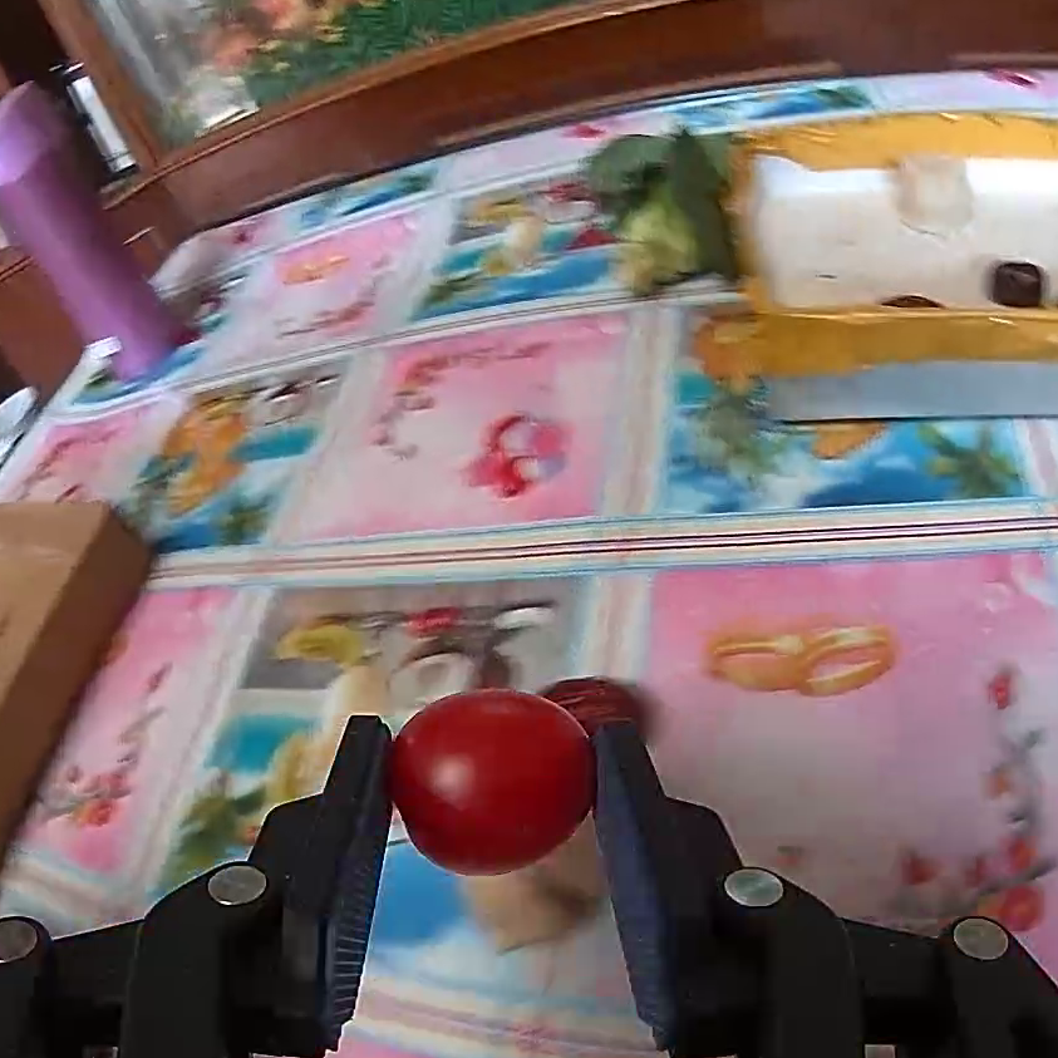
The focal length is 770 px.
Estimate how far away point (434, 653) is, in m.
0.245
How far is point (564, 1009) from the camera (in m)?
0.159
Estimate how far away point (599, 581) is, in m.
0.240
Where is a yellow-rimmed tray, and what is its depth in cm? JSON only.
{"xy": [826, 359], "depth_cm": 22.2}
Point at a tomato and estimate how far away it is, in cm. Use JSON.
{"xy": [492, 772], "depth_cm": 11.2}
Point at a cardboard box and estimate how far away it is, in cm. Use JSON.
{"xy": [10, 603], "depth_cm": 35.8}
